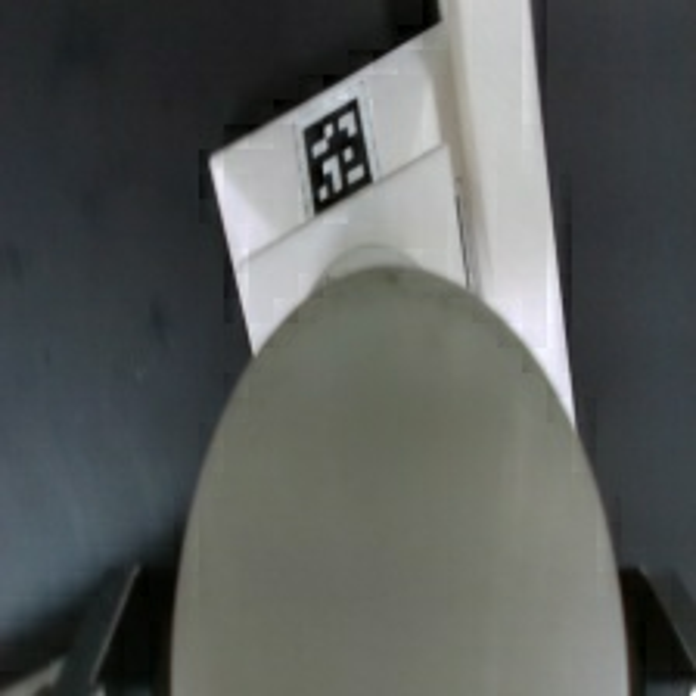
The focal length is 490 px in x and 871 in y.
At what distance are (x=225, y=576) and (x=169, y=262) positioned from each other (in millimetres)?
140

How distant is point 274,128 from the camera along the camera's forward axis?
0.575 ft

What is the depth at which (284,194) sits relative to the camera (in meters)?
0.17

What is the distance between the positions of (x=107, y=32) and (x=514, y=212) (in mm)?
146

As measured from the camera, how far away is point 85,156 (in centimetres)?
18.2

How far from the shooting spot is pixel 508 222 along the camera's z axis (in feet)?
0.52

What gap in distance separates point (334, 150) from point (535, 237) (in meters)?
0.07

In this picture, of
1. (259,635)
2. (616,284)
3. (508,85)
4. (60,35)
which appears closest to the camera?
(259,635)

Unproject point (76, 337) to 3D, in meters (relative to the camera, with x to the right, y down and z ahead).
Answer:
(-0.108, -0.001, 0.193)

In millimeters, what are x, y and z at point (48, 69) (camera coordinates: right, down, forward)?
(-110, -55, 177)

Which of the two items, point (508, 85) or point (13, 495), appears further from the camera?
point (13, 495)

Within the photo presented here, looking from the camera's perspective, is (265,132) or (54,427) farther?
(54,427)

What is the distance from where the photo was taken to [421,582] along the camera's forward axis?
0.06 meters

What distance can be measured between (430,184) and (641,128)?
4.35 inches

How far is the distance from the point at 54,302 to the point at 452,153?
154 millimetres

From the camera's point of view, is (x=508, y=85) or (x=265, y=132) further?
(x=265, y=132)

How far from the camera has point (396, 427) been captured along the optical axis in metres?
0.07

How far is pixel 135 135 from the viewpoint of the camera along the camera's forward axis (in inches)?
7.14

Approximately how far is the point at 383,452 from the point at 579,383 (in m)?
0.16

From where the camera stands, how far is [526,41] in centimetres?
14.9

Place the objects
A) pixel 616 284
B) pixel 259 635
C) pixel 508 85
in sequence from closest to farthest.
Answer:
pixel 259 635 < pixel 508 85 < pixel 616 284

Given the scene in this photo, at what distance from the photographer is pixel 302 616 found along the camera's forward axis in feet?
0.21

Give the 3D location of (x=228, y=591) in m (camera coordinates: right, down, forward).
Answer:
(-0.016, 0.018, 0.064)
